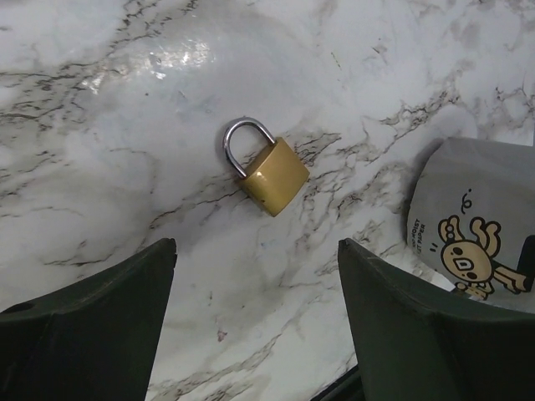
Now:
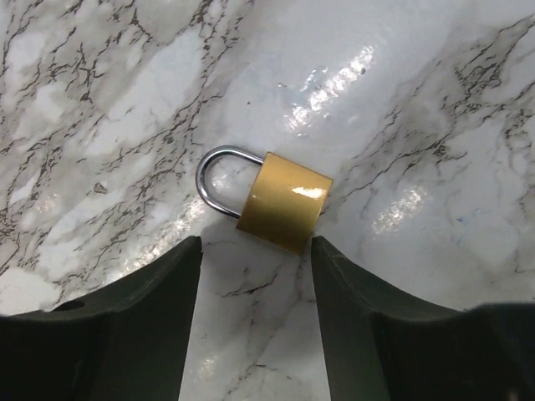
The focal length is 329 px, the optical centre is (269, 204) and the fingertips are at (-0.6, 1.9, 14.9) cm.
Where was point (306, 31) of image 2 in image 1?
[216, 64]
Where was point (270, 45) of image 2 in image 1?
[184, 56]
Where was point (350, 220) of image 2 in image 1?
[192, 224]
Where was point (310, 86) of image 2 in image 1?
[202, 107]
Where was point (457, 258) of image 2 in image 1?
[251, 269]
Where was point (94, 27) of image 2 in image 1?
out of view
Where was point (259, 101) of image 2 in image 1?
[157, 97]
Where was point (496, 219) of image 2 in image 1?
[281, 249]
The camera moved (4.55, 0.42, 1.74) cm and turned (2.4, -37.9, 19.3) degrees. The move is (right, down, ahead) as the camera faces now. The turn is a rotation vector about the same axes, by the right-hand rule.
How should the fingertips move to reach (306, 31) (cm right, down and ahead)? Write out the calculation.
Match in image 1: (216, 64)
Lens distortion: small
Without the rotation = (216, 64) rotated by (-2.4, 37.9, -19.3) degrees = (396, 59)
Parallax in x = 396 - 306 = 90 px
Pixels from centre = 396 - 269 = 127 px
Depth = (focal length × move right - pixels from centre × move ahead) / parallax = (329 × 4.55 - 127 × 1.74) / 90 = (1496.95 - 220.98) / 90 = 1275.97 / 90 = 14.2 cm
Right of the camera = (x - centre x) × depth / focal length = (306 - 269) × 14.2 / 329 = 1.6 cm
Down from the camera = (y - centre y) × depth / focal length = (31 - 204) × 14.2 / 329 = -7.5 cm
From the fingertips = (right, down, depth) - fingertips = (1.6, -7.5, 14.2) - (-0.6, 1.9, 14.9) = (2.2, -9.4, -0.7) cm
Is that point where the fingertips would close? no
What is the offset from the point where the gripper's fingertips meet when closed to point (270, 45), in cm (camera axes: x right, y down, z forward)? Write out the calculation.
Match in image 1: (184, 56)
Lens distortion: small
Without the rotation = (184, 56) rotated by (-2.4, 37.9, -19.3) degrees = (362, 70)
Parallax in x = 362 - 270 = 92 px
Pixels from centre = 362 - 269 = 93 px
Depth = (focal length × move right - pixels from centre × move ahead) / parallax = (329 × 4.55 - 93 × 1.74) / 92 = (1496.95 - 161.82) / 92 = 1335.13 / 92 = 14.5 cm
Right of the camera = (x - centre x) × depth / focal length = (270 - 269) × 14.5 / 329 = 0.0 cm
Down from the camera = (y - centre y) × depth / focal length = (45 - 204) × 14.5 / 329 = -7.0 cm
From the fingertips = (right, down, depth) - fingertips = (0.0, -7.0, 14.5) - (-0.6, 1.9, 14.9) = (0.6, -8.9, -0.4) cm
Is that point where the fingertips would close? no
